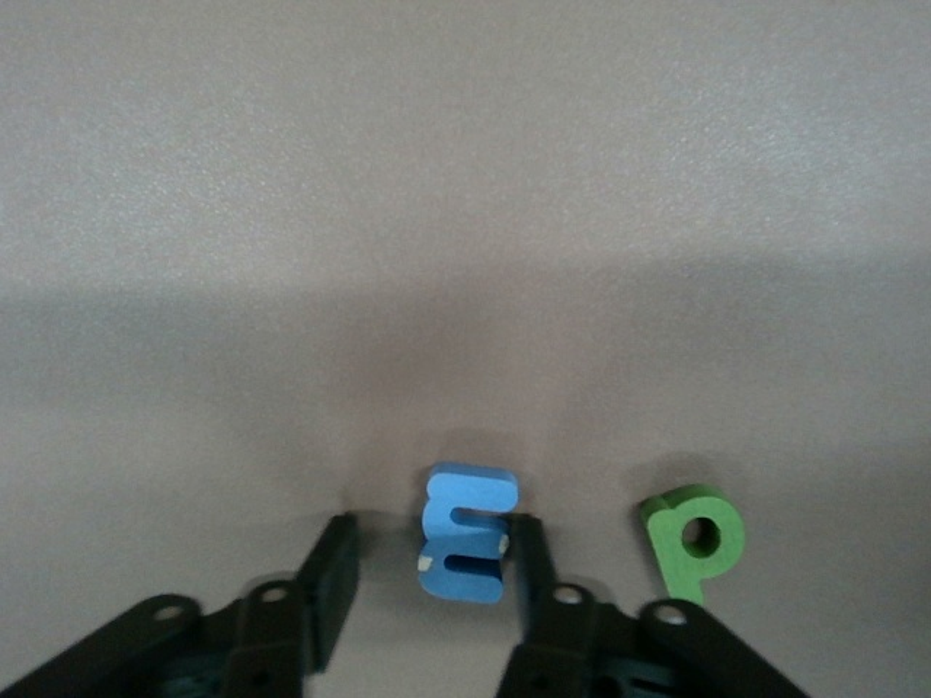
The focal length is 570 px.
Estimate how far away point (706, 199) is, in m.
0.140
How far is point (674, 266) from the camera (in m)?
0.143
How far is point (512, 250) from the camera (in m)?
0.143
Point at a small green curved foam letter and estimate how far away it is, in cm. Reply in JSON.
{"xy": [700, 559], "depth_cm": 14.7}
